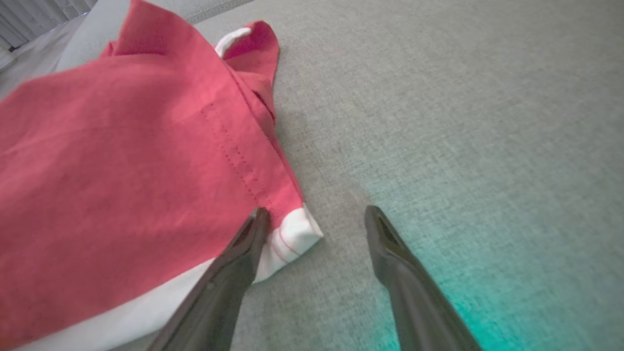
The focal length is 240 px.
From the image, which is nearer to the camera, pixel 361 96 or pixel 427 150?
pixel 427 150

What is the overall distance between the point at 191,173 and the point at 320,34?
13.9cm

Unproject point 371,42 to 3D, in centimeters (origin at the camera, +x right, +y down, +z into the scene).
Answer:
(3.9, -10.0, 15.5)

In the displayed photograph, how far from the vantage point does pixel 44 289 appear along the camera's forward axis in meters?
0.088

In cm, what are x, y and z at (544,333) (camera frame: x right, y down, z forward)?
(7.2, 4.3, 7.1)

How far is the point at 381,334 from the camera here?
78 millimetres

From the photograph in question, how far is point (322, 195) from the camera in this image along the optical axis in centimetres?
10.4

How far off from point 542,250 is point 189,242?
13.1 centimetres

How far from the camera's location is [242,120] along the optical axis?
0.340 feet

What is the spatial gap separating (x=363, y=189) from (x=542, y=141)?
7.9 cm

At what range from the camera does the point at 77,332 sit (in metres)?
0.089

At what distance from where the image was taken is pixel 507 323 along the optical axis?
0.241 ft

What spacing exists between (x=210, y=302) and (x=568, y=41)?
21.8cm

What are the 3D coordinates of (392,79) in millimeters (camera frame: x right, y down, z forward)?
(44, -64, 132)

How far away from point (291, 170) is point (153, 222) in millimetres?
60

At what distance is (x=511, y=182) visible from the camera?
0.306 ft

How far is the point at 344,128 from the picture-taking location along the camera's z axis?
12.0 centimetres

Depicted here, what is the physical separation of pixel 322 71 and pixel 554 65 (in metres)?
0.123

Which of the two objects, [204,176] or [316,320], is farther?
[204,176]

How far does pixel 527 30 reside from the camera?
136 millimetres

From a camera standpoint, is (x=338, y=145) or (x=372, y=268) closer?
(x=372, y=268)
